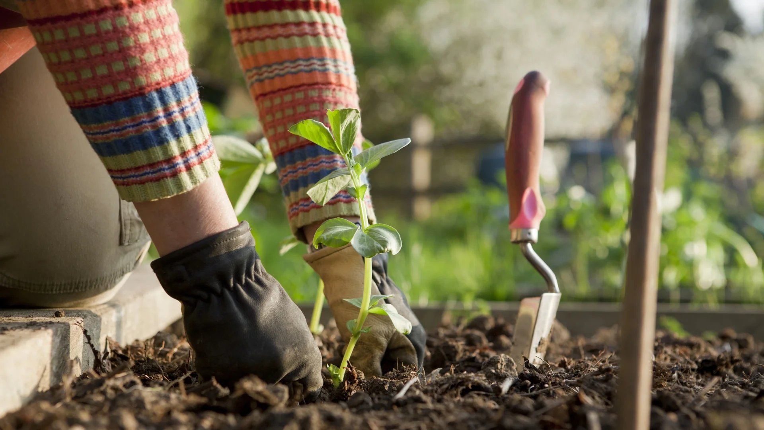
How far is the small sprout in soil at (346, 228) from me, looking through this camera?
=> 55.8 cm
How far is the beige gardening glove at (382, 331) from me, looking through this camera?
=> 61.8 cm
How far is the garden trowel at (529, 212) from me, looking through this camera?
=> 67.5 cm
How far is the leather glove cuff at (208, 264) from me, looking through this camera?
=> 53.6 cm
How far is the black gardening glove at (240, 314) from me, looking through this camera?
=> 54.0 cm
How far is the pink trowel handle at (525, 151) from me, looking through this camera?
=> 66.6 cm
